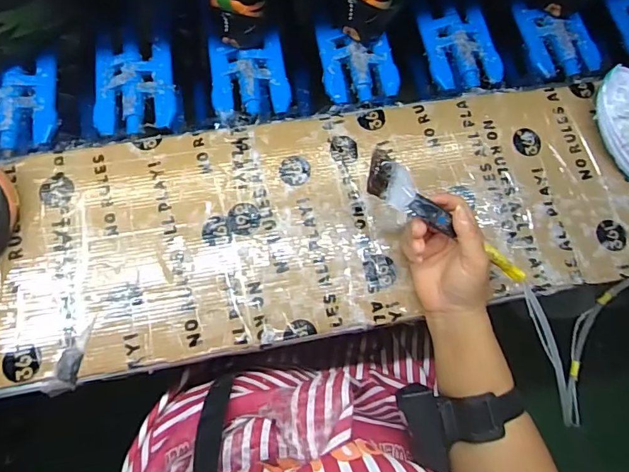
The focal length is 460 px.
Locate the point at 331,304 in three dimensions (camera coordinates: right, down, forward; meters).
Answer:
(0.018, 0.066, 0.474)

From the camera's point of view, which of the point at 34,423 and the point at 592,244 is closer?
the point at 592,244

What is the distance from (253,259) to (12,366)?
236 millimetres

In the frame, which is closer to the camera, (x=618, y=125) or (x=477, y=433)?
(x=477, y=433)

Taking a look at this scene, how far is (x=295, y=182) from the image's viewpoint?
500mm

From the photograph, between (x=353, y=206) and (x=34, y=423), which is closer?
(x=353, y=206)

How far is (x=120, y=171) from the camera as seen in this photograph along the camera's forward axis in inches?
19.52

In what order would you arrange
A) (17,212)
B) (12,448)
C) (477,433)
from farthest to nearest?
(12,448) → (17,212) → (477,433)

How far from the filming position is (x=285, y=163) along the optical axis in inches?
19.76

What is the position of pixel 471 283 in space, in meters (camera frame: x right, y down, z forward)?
(0.140, 0.040, 0.415)

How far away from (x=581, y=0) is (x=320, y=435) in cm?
63.0

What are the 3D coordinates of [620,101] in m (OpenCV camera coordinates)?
(0.350, -0.153, 0.502)

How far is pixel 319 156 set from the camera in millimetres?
505

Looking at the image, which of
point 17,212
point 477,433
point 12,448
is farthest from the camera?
point 12,448

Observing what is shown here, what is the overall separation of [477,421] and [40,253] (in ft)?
1.46

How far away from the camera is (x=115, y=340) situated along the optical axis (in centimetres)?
46.2

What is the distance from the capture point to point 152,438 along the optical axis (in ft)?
1.68

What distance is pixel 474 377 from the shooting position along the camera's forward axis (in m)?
0.43

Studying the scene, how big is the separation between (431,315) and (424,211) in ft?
0.35

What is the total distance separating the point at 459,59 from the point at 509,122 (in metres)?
0.12

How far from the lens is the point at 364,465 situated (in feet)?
0.99

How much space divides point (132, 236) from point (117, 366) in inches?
4.84

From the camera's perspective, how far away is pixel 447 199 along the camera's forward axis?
16.88 inches
